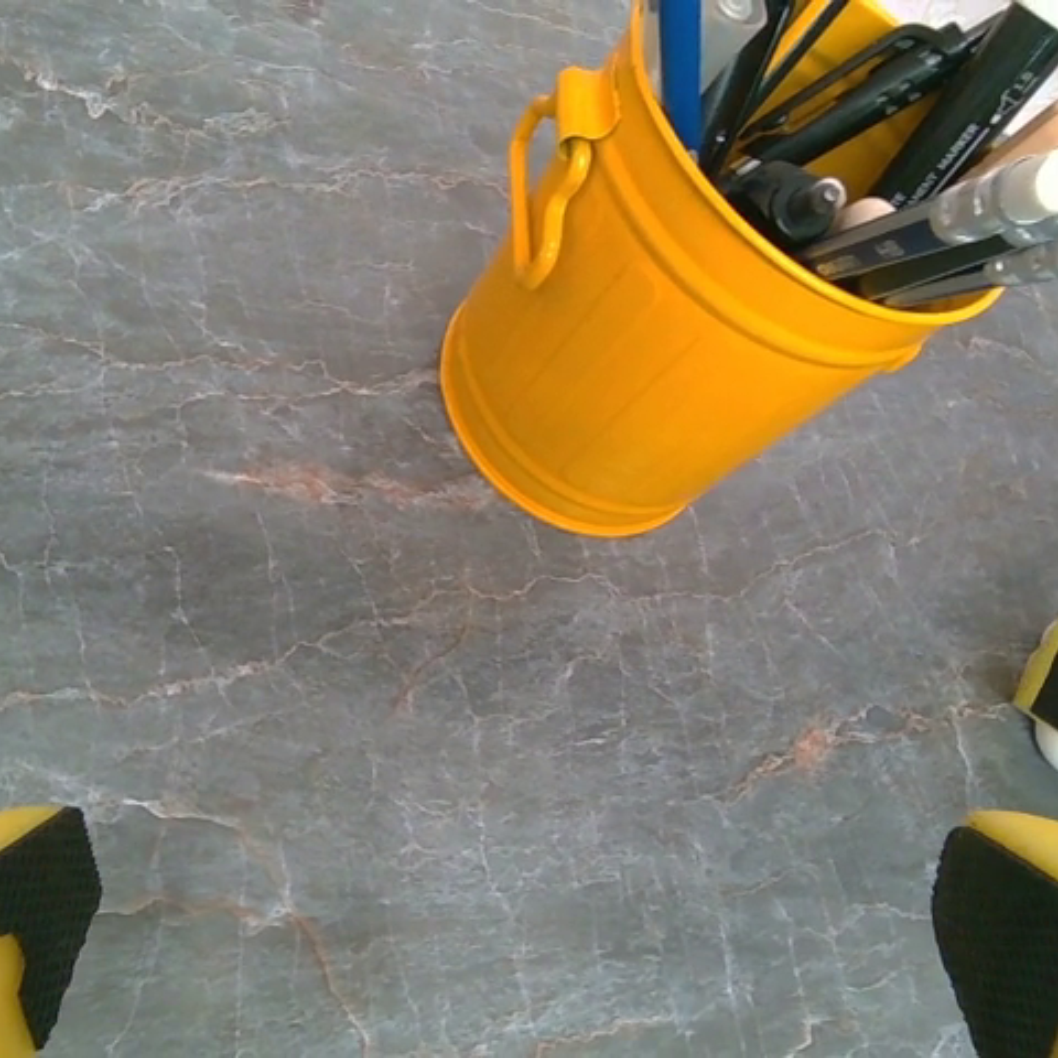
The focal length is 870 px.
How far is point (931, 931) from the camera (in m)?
0.248
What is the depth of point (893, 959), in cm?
24.0
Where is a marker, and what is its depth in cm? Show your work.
Location: (1032, 38)
Edges: (957, 73), (1009, 118)
Span in pixels = √((1009 - 957)² + (118 - 73)²) = 69 px
Real span ≈ 1.4 cm
Depth = focal length × real span / span in pixels = 870 × 1.4 / 69 = 17.7 cm
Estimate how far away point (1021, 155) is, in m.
0.169
